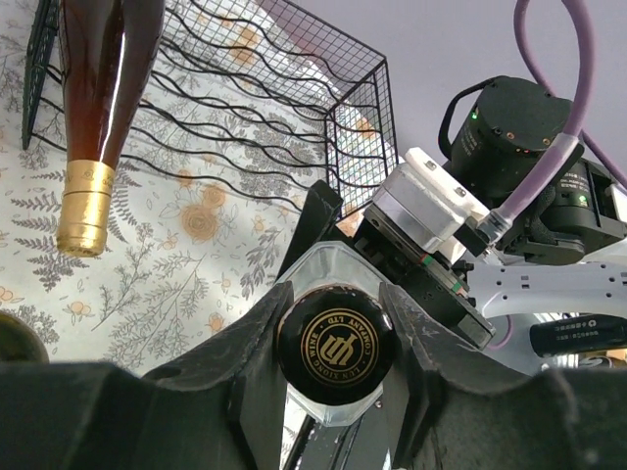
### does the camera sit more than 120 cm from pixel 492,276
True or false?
False.

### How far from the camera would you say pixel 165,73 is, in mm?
541 mm.

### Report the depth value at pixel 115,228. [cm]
It's roughly 44.8 cm from the lens.

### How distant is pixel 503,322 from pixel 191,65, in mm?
Straight line: 694 mm.

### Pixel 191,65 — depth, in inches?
Somewhere near 22.4 in.

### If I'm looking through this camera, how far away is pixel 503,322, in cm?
The depth is 78.7 cm.

